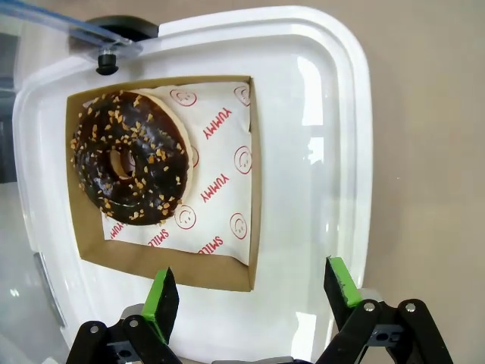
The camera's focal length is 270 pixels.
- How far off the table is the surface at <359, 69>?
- Measured up from the table, the surface at <359, 69> is at 2.5 centimetres.
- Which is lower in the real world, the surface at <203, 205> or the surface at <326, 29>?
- The one that's lower is the surface at <203, 205>.
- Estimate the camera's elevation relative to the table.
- The camera is 18.0 centimetres above the table.
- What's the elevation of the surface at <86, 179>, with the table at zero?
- Relative to the table, the height of the surface at <86, 179> is 3.3 centimetres.
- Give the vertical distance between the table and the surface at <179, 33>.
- Measured up from the table, the surface at <179, 33> is at 2.3 centimetres.
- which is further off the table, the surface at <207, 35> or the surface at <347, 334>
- Of the surface at <207, 35> and the surface at <347, 334>, the surface at <347, 334> is higher.
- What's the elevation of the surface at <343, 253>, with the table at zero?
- Measured up from the table, the surface at <343, 253> is at 2.3 centimetres.
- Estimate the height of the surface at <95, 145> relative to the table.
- Relative to the table, the height of the surface at <95, 145> is 3.9 centimetres.
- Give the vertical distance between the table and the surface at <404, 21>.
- Measured up from the table, the surface at <404, 21> is at 0.0 centimetres.
